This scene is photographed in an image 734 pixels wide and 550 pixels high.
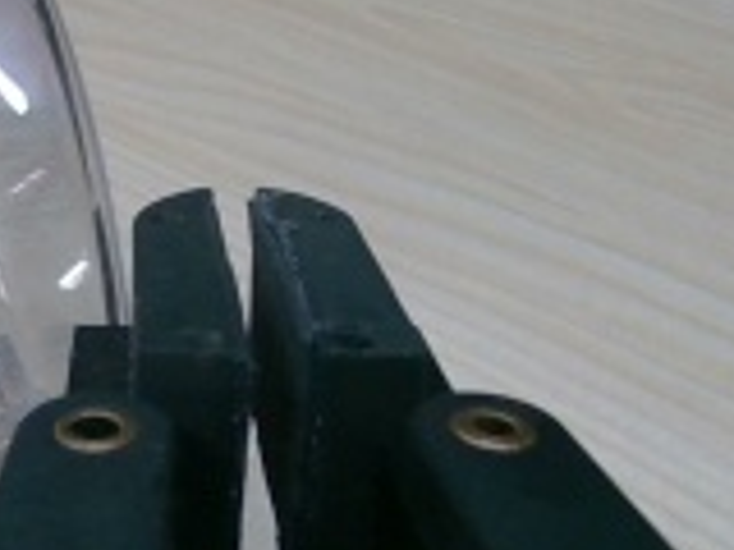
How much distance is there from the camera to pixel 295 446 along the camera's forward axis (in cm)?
8.1

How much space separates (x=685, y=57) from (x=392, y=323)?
304 millimetres

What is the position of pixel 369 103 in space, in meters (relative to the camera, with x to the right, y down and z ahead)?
(0.000, -0.059, 0.345)

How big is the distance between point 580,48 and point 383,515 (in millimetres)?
307

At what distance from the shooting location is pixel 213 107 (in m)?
0.345

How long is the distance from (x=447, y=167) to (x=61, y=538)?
0.275 metres

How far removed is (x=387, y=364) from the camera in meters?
0.078

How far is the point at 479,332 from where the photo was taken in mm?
284

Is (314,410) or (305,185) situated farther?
(305,185)

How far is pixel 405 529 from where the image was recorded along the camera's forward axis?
0.256 ft

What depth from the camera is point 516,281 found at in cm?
29.6

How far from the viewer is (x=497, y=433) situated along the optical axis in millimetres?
76

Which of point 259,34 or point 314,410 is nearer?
point 314,410

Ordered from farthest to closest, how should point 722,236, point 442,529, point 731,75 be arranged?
point 731,75 → point 722,236 → point 442,529

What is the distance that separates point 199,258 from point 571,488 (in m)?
0.040

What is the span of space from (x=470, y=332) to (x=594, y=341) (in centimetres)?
3.1

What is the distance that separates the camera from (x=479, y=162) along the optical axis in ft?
1.073

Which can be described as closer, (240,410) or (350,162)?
(240,410)

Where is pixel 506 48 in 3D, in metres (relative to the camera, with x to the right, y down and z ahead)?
(0.047, -0.080, 0.364)

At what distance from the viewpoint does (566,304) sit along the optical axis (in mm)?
291

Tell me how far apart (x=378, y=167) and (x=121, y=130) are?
0.294 feet

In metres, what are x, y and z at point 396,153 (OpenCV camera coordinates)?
(0.008, -0.039, 0.330)

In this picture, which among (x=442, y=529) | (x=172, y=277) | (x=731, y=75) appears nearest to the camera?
(x=442, y=529)
